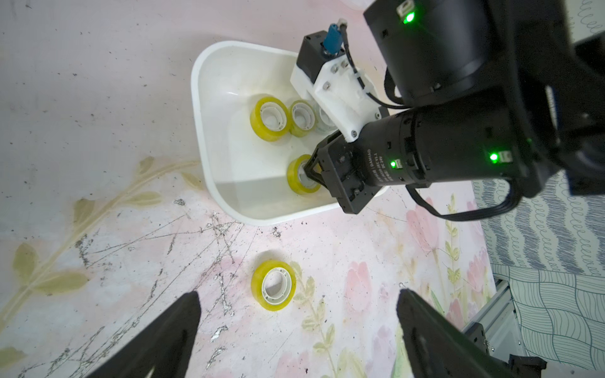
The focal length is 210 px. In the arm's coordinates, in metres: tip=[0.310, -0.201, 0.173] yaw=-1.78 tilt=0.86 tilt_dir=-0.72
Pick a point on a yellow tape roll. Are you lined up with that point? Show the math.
Yellow tape roll: at (274, 298)
Spot straight below the gripper: (226, 268)
Gap right in the image ≈ 0.052 m
Gap up in the image ≈ -0.031 m
Image right, in the arm's axes = (cos(yaw), sin(yaw)) = (cos(-1.78), sin(-1.78)) = (-0.208, -0.978)
Image up, in the arm's axes = (-sin(yaw), cos(yaw)) = (0.978, -0.208)
Move = gap right * image right + gap up * image up = 0.052 * (-0.208, -0.978) + (-0.031) * (0.978, -0.208) = (-0.041, -0.044) m
New position = tip + move = (0.310, -0.201) + (-0.041, -0.044) = (0.269, -0.245) m
Distance to move = sqrt((-0.041)^2 + (-0.044)^2) = 0.060 m
Lined up (within 0.02 m)? 0.060 >= 0.02, so no
